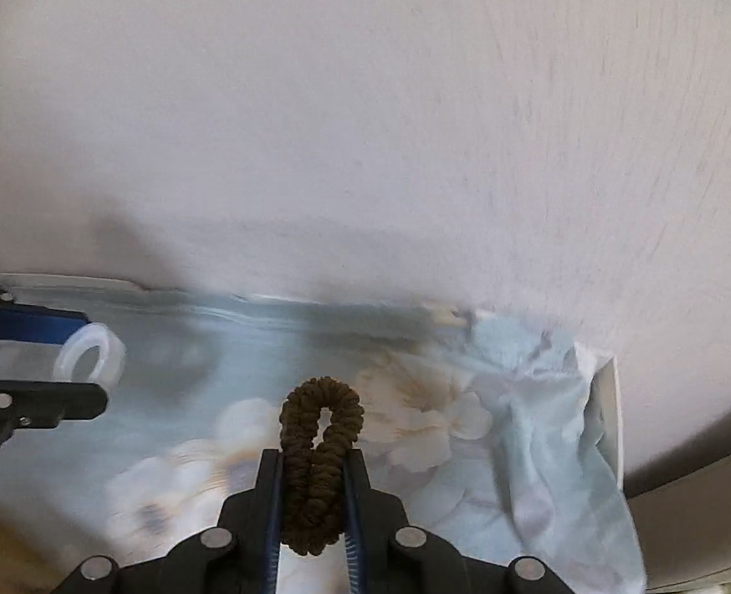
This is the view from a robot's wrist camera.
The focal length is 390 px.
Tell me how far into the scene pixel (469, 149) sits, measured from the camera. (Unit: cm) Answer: About 18.1 cm
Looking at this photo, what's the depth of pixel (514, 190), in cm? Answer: About 19.1 cm
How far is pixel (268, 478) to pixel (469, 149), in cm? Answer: About 16.8 cm
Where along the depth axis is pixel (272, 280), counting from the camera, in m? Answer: About 0.287 m
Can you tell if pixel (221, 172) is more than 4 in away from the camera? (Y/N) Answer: Y
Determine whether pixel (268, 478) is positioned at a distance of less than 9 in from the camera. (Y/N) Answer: Y
